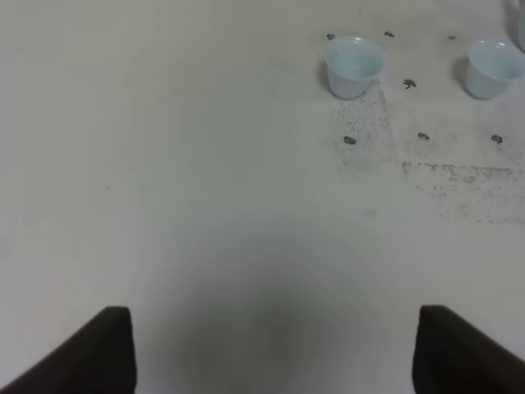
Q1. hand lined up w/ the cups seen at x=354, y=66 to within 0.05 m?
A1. no

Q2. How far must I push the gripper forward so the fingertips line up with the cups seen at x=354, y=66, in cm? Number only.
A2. 39.1

